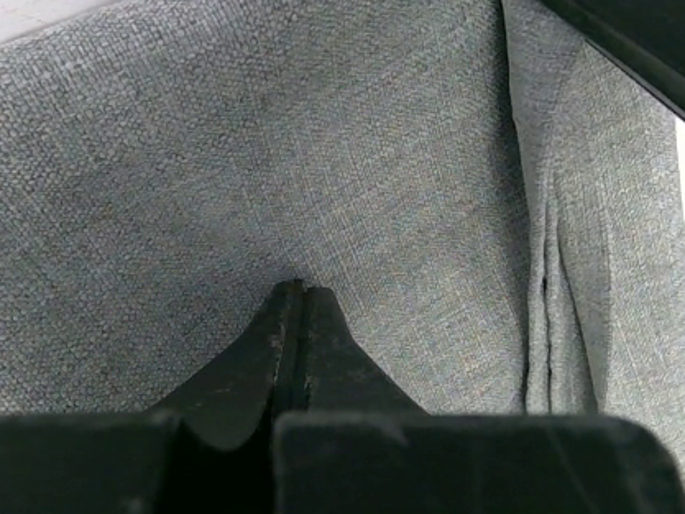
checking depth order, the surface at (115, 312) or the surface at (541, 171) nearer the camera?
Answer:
the surface at (115, 312)
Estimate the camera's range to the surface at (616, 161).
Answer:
around 0.166 m
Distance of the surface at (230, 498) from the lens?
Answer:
around 0.050 m
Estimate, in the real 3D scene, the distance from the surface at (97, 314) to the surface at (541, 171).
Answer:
around 0.109 m
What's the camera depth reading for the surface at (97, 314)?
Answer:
around 0.129 m
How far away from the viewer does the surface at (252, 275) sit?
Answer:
around 0.142 m
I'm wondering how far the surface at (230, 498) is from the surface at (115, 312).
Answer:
around 0.089 m
